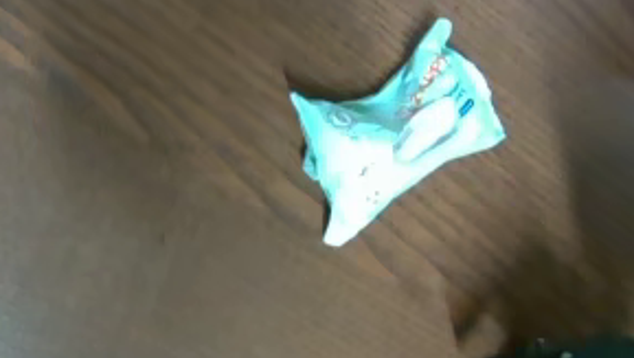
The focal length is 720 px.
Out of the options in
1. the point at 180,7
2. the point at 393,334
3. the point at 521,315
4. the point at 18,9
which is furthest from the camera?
the point at 521,315

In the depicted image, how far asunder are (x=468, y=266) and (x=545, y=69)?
128 millimetres

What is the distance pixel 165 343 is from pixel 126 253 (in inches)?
1.98

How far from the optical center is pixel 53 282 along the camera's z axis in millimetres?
328

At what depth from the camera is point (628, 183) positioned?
484 millimetres

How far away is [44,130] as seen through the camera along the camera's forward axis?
33.4 centimetres

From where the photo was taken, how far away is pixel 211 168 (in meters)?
0.369

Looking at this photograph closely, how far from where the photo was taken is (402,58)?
1.389 feet

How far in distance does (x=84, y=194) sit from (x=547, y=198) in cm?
27.3

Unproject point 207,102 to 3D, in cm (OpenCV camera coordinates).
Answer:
(-5.8, -4.0, 37.1)

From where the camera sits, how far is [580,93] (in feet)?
1.556

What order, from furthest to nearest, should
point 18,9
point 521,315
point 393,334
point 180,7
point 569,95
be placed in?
point 569,95
point 521,315
point 393,334
point 180,7
point 18,9

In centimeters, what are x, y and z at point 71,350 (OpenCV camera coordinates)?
(-12.0, 8.3, 32.9)

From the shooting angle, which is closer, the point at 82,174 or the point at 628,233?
the point at 82,174

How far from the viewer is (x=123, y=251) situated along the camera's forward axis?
0.345 meters

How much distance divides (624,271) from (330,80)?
0.731 ft

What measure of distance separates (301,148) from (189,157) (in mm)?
62

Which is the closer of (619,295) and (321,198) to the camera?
(321,198)

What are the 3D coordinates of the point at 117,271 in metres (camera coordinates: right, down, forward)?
(-0.100, 0.045, 0.342)

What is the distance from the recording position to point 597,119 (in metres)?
0.478

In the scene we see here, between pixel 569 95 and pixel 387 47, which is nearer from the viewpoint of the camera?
pixel 387 47

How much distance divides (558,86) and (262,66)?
18.8 cm

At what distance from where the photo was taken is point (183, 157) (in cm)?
36.3
